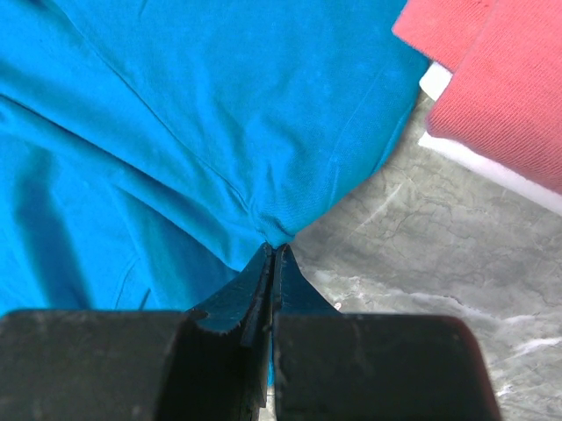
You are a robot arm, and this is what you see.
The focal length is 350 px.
Query: Does the camera see point <118, 33> from a shorter distance than point <144, 371>?
A: Yes
B: No
Result: B: No
Query: How far back from the lens is point <111, 119>?
A: 17 centimeters
B: 10 centimeters
Result: A: 17 centimeters
Query: Work out how far point <353, 169> is from the camera's viewpoint.
A: 8 centimeters
B: 14 centimeters
Result: B: 14 centimeters
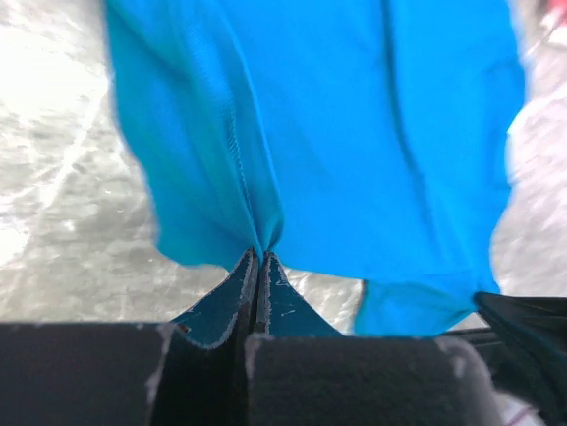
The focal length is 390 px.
Query: Does the camera see point <367, 206> from a shorter distance than point <44, 55>?
A: Yes
B: No
Result: B: No
Query: How far back from the lens is point <276, 285>?
A: 10 centimeters
B: 5 centimeters
Result: A: 10 centimeters
Query: Work out how far point <38, 50> is from the camera's viewpoint.
A: 14 centimeters
B: 24 centimeters
Result: B: 24 centimeters
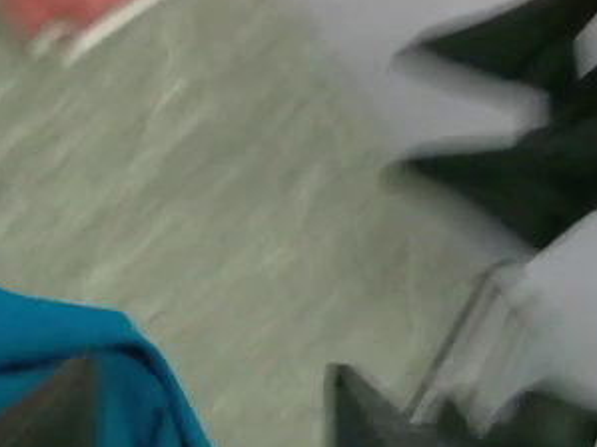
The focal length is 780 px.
Query: Does the camera see point <66, 190> from a shorter distance than point <26, 426>?
A: No
B: Yes
Result: A: No
Query: How far back from the lens is point <112, 254>?
A: 51 centimeters
B: 76 centimeters
Result: A: 51 centimeters
Query: Work out how far point <266, 16> is from the camera's viewpoint.
A: 74 centimeters
B: 123 centimeters
Result: A: 74 centimeters
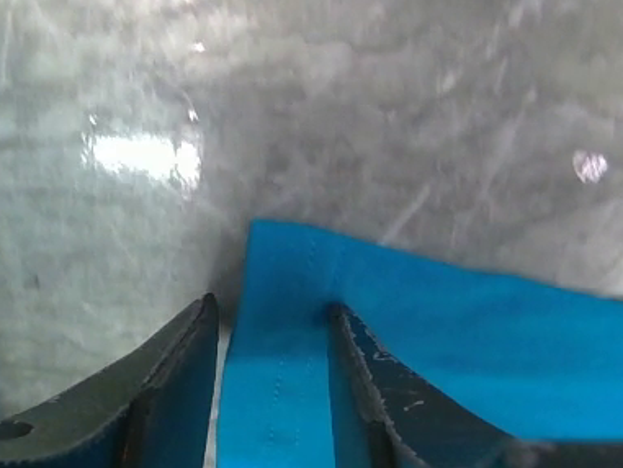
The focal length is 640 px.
Query: Does the camera see point <326, 359> from a shorter distance than point <339, 71>?
A: Yes
B: No
Result: B: No
Query: How far back from the lens is point <192, 130>?
A: 28 centimeters
B: 13 centimeters
Result: B: 13 centimeters
Query: Work out how far point <10, 66> is from the camera's viewpoint.
A: 20 centimeters
B: 13 centimeters
Result: B: 13 centimeters
